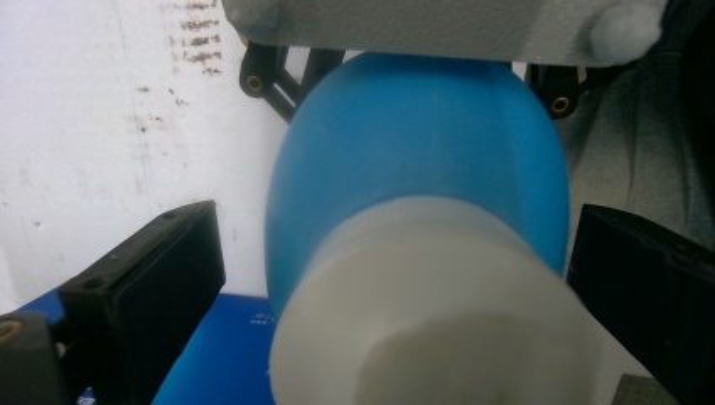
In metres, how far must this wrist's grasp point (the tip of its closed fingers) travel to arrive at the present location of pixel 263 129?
0.20

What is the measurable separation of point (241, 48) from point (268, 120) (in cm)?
5.5

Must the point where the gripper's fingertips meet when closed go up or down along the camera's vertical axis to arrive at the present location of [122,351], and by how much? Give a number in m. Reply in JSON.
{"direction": "down", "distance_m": 0.019}

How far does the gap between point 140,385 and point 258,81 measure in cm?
8.8

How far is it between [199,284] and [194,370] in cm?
20.7

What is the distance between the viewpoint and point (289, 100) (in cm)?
12.7

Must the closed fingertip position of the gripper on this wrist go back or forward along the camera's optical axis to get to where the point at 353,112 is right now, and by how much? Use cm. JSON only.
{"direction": "back", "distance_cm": 2.0}

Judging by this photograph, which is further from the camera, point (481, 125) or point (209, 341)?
point (209, 341)

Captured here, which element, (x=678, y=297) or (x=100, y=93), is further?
(x=100, y=93)

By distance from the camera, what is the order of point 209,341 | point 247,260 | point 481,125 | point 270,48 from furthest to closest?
point 247,260, point 209,341, point 270,48, point 481,125

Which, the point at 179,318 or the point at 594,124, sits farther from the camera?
the point at 594,124

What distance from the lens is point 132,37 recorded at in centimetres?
27.3

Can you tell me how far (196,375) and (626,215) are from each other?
26.4 centimetres

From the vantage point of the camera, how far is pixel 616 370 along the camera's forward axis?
99.8 cm

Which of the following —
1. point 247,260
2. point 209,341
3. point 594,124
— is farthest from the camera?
point 594,124

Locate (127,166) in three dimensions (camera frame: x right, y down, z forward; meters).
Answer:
(-0.193, -0.030, 0.305)

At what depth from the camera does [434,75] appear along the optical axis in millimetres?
91

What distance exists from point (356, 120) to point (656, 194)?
389mm

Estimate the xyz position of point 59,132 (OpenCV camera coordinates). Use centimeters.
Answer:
(-24.7, -5.8, 30.2)

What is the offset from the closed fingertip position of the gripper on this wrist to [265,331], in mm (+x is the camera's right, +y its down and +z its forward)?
(-82, 96, 176)

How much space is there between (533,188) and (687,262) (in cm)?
3.0

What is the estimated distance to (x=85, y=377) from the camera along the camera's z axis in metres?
0.06

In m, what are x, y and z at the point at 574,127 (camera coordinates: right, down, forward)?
(0.245, -0.084, 0.408)

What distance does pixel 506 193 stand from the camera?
83 millimetres

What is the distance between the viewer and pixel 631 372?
0.99 metres

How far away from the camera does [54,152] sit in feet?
1.01

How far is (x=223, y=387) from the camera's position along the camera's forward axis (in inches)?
9.37
